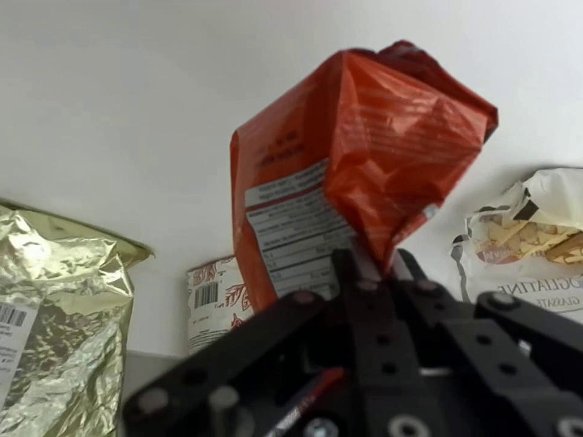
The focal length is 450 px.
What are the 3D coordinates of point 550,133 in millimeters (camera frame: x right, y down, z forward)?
(196, -65, 341)

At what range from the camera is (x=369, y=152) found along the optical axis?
134 millimetres

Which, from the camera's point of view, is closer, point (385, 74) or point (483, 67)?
point (385, 74)

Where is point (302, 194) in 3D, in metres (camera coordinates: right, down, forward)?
(0.004, -0.008, 0.153)

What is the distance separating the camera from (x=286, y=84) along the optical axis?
0.28m

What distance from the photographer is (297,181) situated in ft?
0.50

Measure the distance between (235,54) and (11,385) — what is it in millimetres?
324

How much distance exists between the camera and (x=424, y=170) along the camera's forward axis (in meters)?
0.13

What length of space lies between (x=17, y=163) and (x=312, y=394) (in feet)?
1.07

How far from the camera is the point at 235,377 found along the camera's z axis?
9.1 centimetres

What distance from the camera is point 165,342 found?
1.688 ft

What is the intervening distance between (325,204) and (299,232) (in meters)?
0.01

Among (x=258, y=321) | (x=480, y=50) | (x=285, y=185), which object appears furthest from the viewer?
(x=480, y=50)

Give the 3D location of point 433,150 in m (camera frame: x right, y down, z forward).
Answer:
(0.042, -0.020, 0.133)

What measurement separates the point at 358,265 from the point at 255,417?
0.204ft

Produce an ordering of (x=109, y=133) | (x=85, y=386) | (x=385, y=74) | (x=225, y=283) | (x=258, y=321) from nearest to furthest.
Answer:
(x=258, y=321) < (x=385, y=74) < (x=109, y=133) < (x=85, y=386) < (x=225, y=283)

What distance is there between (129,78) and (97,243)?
204mm

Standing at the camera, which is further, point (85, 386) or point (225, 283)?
point (225, 283)

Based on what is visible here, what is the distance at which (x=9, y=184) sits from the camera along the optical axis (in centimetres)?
36.3

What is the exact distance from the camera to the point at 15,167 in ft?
1.13

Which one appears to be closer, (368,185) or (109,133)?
(368,185)

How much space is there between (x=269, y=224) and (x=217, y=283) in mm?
347

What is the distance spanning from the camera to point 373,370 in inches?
3.48
